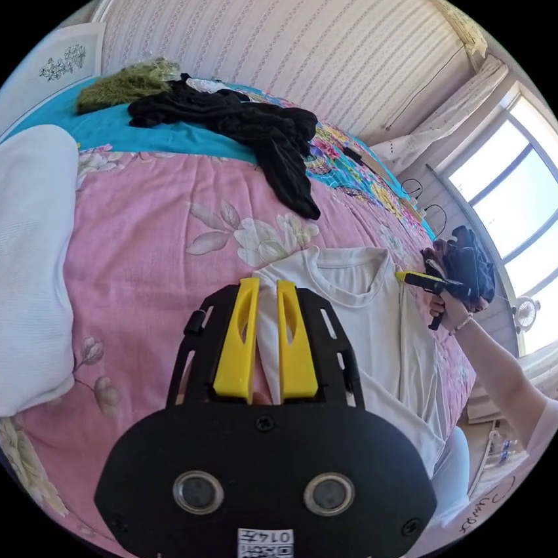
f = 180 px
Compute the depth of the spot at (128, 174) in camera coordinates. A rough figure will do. 21 centimeters
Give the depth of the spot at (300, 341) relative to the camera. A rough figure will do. 8 centimeters
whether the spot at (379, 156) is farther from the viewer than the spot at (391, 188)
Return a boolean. True
